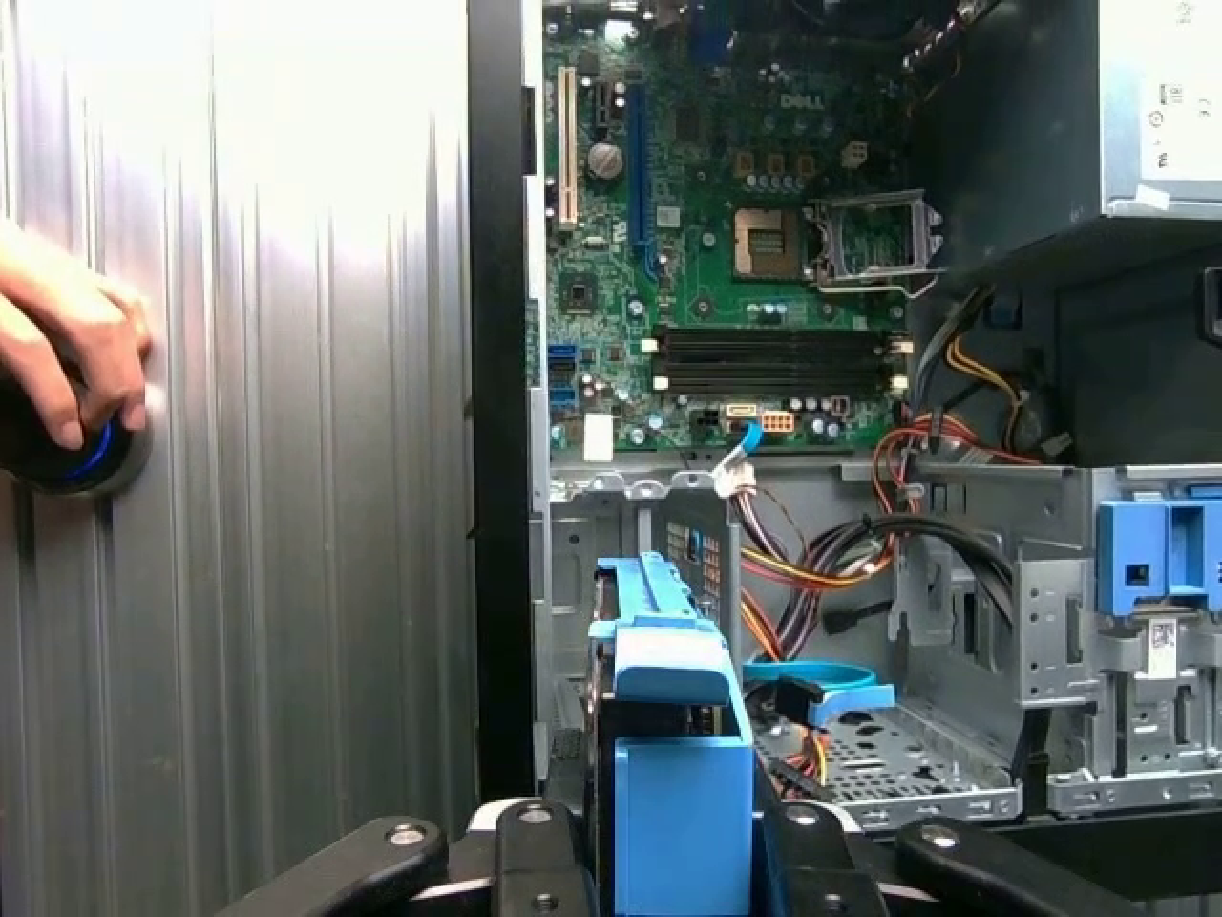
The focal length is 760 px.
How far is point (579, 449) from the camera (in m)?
0.422
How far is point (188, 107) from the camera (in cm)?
41.1
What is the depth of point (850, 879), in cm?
9.1
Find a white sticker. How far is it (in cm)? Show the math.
Pixel: (1165, 629)
Endpoints: (1161, 619), (1161, 679)
Apparent size = 679 − 619 = 60 px
Real size ≈ 2.5 cm
Depth = focal length × real size ÷ apparent size = 760 × 2.5 ÷ 60 = 31.7 cm
